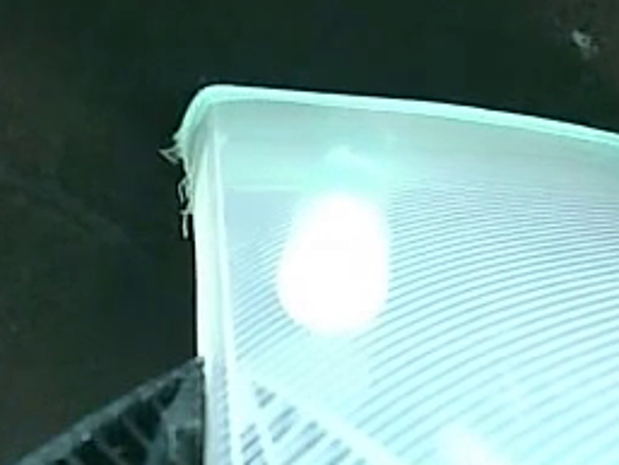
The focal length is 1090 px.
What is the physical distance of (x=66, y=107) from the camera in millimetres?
259

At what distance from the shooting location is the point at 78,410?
0.260 meters

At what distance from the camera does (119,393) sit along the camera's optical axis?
0.856 feet

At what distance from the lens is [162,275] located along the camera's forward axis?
0.261 m

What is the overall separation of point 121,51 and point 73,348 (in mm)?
72

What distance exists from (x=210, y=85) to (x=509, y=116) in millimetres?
73

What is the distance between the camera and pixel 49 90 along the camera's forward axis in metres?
0.259

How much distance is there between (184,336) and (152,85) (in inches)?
2.38

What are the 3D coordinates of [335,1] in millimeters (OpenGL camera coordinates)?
(6, 56, -263)

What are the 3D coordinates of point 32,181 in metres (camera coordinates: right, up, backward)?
(-0.066, 0.012, -0.259)

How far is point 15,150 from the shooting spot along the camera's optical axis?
0.258 meters

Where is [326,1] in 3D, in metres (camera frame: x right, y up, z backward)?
(0.004, 0.056, -0.262)

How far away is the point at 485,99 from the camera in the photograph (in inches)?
10.49

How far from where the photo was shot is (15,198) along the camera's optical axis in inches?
10.17

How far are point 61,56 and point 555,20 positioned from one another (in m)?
0.120

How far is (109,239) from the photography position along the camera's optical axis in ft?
0.854
